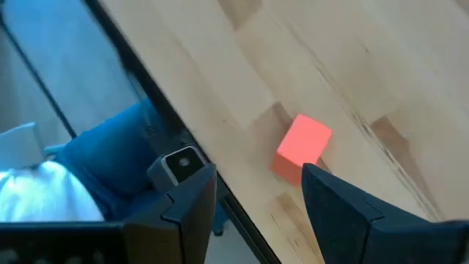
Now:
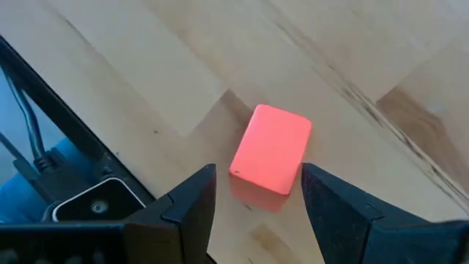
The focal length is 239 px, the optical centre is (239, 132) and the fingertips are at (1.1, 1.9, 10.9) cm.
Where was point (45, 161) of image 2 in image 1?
[153, 128]
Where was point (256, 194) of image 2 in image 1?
[286, 169]
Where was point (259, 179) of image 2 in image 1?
[294, 160]
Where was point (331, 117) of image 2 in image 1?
[341, 129]
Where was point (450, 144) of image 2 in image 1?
[411, 157]
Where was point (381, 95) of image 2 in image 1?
[374, 120]
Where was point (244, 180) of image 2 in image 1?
[286, 159]
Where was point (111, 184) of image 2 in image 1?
[188, 150]
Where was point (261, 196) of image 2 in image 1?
[289, 171]
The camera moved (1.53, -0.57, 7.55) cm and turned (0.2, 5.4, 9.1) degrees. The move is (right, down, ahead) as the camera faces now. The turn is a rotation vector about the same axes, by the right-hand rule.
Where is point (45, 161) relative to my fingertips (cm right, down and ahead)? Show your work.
In image 1: (153, 128)
Lens distortion: small
Corrected for the turn = (153, 128) rotated by (-0.2, -5.4, -9.1) degrees = (127, 145)
Shift in x = 127 − 45 = 82 px
Pixels from centre = 127 − 239 = -112 px
Depth = (focal length × move right − pixels from centre × move ahead) ÷ shift = (239 × 1.53 − (-112) × 7.55) ÷ 82 = (365.67 − (-845.6)) ÷ 82 = 1211.27 ÷ 82 = 14.8 cm
Right of the camera ≈ -12.2 cm
Down from the camera ≈ 1.8 cm
Offset = (right, down, depth) − fingertips = (-12.2, 1.8, 14.8) − (1.1, 1.9, 10.9) = (-13.3, -0.1, 3.9) cm
Between the fingers? no
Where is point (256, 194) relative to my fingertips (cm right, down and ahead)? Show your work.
In image 1: (286, 169)
Lens distortion: small
Corrected for the turn = (286, 169) rotated by (-0.2, -5.4, -9.1) degrees = (268, 163)
Shift in y = 163 − 194 = -31 px
Pixels from centre = 163 − 132 = 31 px
Depth = (focal length × move down − pixels from centre × move ahead) ÷ shift = (239 × (-0.57) − 31 × 7.55) ÷ (-31) = (-136.23 − 234.05) ÷ (-31) = -370.28 ÷ (-31) = 11.9 cm
Right of the camera = (x − centre x) × depth ÷ focal length = (256 − 239) × 11.9 ÷ 239 = 0.8 cm
Down from the camera = (y − centre y) × depth ÷ focal length = (194 − 132) × 11.9 ÷ 239 = 3.1 cm
Offset = (right, down, depth) − fingertips = (0.8, 3.1, 11.9) − (1.1, 1.9, 10.9) = (-0.3, 1.2, 1.0) cm
Between the fingers? maybe
